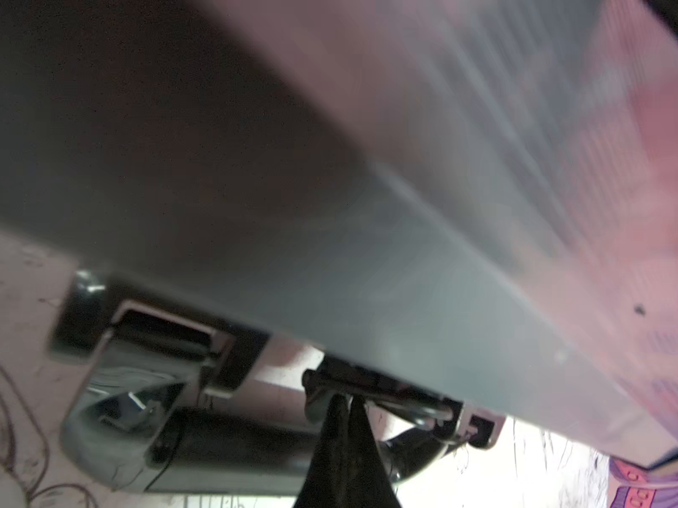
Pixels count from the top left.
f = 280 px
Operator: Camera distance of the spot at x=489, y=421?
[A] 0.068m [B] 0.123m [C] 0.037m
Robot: B
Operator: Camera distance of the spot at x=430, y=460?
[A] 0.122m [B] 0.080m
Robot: A
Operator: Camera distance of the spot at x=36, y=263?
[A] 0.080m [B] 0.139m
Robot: A
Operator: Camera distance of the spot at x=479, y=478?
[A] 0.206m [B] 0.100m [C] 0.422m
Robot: A
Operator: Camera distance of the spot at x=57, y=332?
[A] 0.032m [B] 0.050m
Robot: B
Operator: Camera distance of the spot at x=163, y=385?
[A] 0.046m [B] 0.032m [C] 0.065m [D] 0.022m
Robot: C
